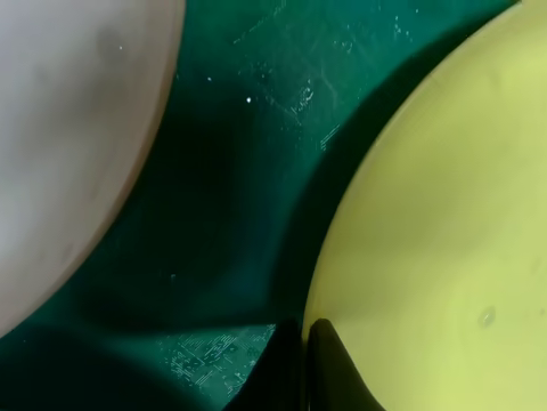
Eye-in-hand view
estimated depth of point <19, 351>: 9.9 cm.
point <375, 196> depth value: 9.9 cm.
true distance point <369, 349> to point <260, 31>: 9.4 cm.
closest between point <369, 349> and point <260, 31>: Point <260, 31>.
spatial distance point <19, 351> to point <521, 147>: 14.9 cm.
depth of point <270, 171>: 9.3 cm.
